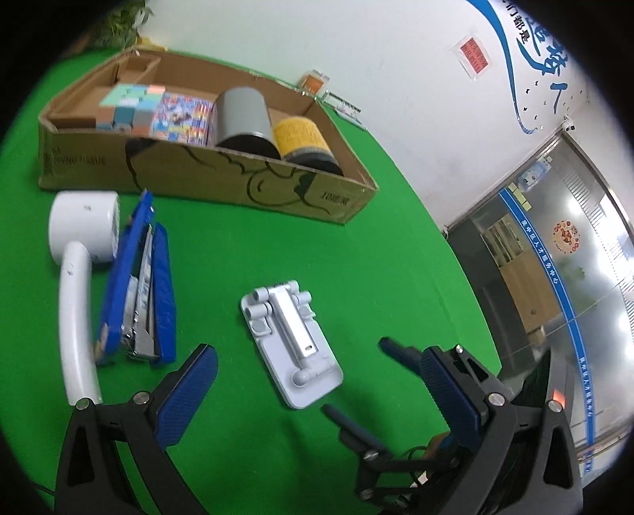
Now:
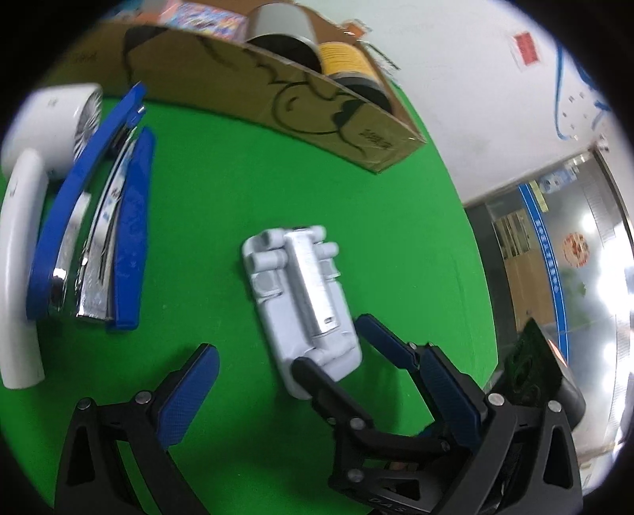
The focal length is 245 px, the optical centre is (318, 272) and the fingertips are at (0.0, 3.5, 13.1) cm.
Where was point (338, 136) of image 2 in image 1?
[303, 202]
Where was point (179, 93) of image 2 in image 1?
[175, 188]
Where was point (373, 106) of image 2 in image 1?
[324, 174]
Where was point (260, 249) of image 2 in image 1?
[253, 303]
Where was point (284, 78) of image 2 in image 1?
[251, 168]
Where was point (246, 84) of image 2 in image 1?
[224, 177]
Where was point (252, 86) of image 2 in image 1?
[229, 178]
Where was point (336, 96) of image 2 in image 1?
[293, 173]
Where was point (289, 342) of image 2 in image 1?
[281, 366]
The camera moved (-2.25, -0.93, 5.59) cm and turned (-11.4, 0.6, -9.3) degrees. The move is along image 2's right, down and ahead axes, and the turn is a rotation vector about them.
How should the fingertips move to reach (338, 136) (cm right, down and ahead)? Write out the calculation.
Match in image 1: (303, 202)
Lens distortion: too large to triangulate
Estimated depth ≈ 21.7 cm
Right of the camera ≈ 2.0 cm
Down from the camera ≈ -13.7 cm
Offset = (right, down, depth) - fingertips = (2.0, -13.7, 21.7) - (0.0, 3.5, 13.1) = (2.0, -17.2, 8.6) cm
Between the fingers? no
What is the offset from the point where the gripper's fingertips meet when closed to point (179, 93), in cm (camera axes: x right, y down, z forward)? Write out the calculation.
Match in image 1: (175, 188)
Lens distortion: too large to triangulate
Estimated depth ≈ 12.5 cm
Right of the camera ≈ -10.6 cm
Down from the camera ≈ -13.6 cm
Offset = (right, down, depth) - fingertips = (-10.6, -13.6, 12.5) - (0.0, 3.5, 13.1) = (-10.6, -17.1, -0.6) cm
Between the fingers? no
